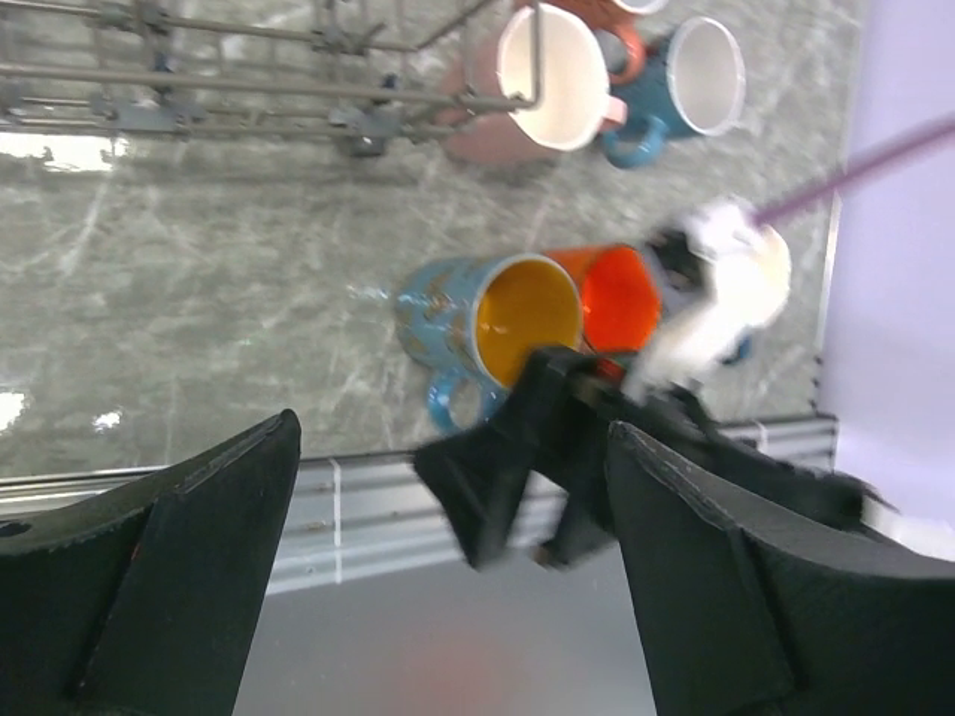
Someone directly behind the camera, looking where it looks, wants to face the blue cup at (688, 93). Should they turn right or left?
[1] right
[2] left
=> [1]
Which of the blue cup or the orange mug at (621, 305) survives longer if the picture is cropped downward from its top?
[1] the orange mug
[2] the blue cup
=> [1]
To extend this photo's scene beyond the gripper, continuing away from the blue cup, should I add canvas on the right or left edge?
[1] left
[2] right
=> [1]
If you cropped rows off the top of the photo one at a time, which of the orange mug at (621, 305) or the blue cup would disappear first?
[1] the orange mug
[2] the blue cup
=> [2]
